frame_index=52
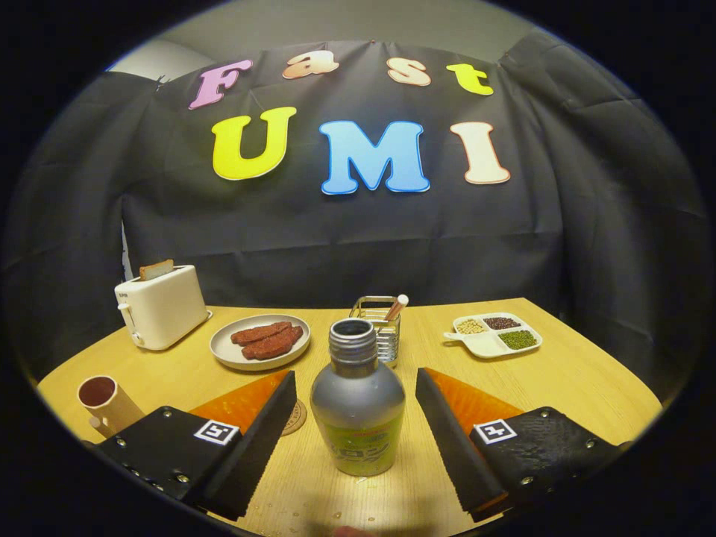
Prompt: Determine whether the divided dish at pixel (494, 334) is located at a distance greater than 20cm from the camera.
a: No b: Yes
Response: b: Yes

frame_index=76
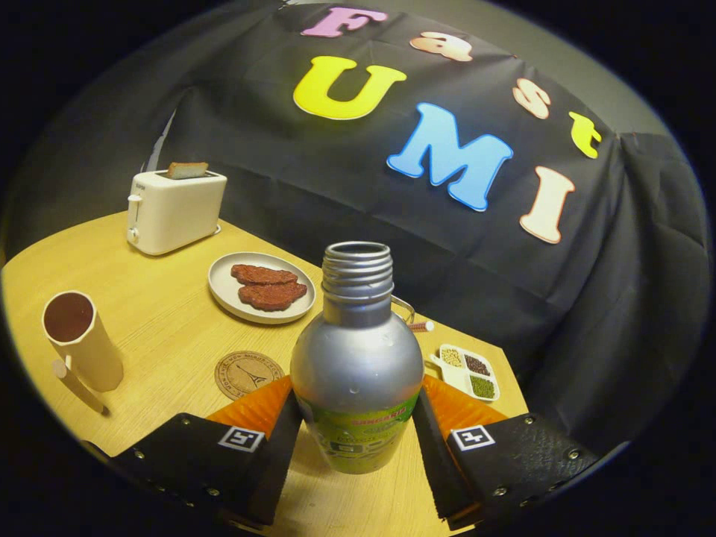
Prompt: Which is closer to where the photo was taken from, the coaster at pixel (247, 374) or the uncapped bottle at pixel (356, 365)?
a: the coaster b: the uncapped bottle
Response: b: the uncapped bottle

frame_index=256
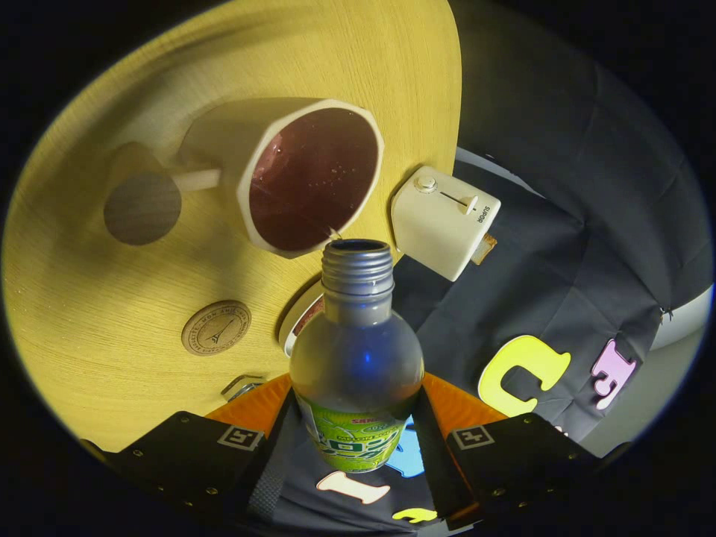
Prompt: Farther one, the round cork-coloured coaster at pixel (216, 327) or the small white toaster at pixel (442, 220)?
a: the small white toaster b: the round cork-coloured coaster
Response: a: the small white toaster

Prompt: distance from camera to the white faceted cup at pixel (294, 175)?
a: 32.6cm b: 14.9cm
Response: b: 14.9cm

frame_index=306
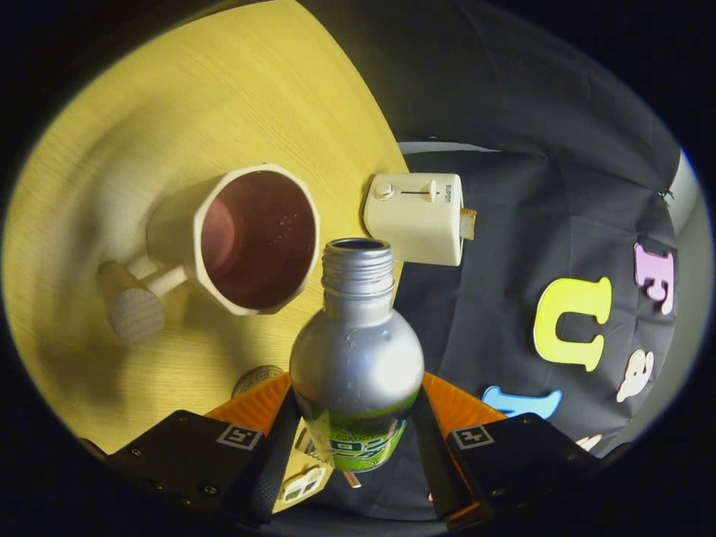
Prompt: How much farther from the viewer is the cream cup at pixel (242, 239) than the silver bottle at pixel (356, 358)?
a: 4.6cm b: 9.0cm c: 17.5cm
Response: b: 9.0cm

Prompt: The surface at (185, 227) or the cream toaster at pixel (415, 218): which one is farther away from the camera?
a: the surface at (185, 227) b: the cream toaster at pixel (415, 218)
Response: b: the cream toaster at pixel (415, 218)

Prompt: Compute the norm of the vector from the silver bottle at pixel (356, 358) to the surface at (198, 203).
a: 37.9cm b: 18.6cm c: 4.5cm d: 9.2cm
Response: d: 9.2cm

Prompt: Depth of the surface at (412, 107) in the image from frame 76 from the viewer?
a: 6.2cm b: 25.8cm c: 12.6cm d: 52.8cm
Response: d: 52.8cm

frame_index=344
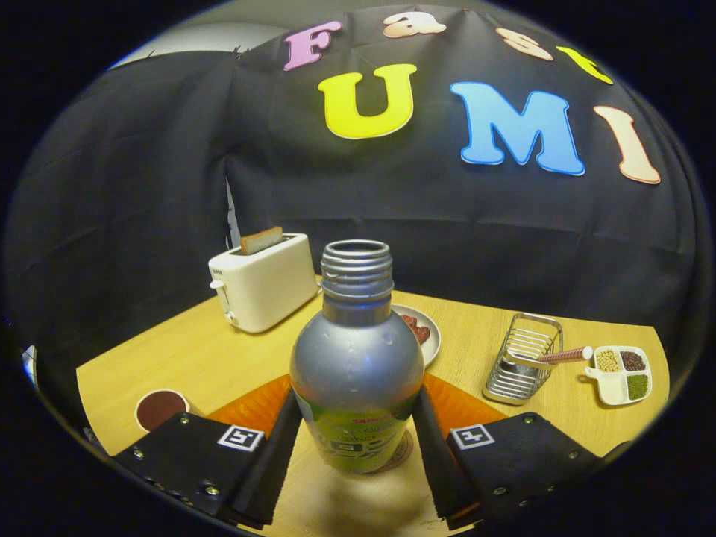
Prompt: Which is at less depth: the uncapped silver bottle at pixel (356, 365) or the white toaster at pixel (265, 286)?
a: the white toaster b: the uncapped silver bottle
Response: b: the uncapped silver bottle

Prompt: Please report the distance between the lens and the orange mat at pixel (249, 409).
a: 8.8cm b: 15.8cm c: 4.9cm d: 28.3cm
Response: a: 8.8cm

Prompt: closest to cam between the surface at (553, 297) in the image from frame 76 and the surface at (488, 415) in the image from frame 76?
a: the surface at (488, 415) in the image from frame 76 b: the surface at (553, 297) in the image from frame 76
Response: a: the surface at (488, 415) in the image from frame 76

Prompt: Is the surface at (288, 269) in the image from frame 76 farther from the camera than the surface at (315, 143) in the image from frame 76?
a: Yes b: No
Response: b: No

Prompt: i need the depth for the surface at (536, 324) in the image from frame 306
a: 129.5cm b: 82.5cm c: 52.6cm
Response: c: 52.6cm

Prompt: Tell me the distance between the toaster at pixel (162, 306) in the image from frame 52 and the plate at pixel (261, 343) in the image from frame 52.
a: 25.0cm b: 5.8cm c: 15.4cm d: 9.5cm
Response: a: 25.0cm

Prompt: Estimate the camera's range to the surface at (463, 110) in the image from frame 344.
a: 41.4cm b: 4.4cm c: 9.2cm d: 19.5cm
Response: a: 41.4cm

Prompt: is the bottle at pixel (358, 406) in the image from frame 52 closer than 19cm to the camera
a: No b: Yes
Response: b: Yes

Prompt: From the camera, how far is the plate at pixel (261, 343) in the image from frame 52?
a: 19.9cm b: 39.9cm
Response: b: 39.9cm

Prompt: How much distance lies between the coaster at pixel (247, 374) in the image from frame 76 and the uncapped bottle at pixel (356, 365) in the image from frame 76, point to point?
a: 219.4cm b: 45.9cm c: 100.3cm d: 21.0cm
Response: d: 21.0cm

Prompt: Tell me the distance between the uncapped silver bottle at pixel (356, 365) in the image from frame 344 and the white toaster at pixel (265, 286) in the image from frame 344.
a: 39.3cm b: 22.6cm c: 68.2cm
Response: a: 39.3cm

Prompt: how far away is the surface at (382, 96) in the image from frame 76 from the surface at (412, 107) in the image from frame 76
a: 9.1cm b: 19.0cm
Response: a: 9.1cm

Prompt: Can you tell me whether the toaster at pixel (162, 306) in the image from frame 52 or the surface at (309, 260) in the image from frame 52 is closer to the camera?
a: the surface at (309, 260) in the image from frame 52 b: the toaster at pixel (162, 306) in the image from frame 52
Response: b: the toaster at pixel (162, 306) in the image from frame 52

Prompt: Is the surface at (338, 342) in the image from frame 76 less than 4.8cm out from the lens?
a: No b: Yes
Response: a: No

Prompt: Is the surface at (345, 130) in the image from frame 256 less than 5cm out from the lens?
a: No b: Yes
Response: a: No

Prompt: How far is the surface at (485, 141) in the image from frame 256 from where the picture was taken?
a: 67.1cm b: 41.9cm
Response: a: 67.1cm

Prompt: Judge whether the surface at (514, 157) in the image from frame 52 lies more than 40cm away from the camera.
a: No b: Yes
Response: b: Yes

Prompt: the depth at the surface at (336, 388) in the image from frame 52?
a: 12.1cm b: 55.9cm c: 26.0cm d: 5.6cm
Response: a: 12.1cm

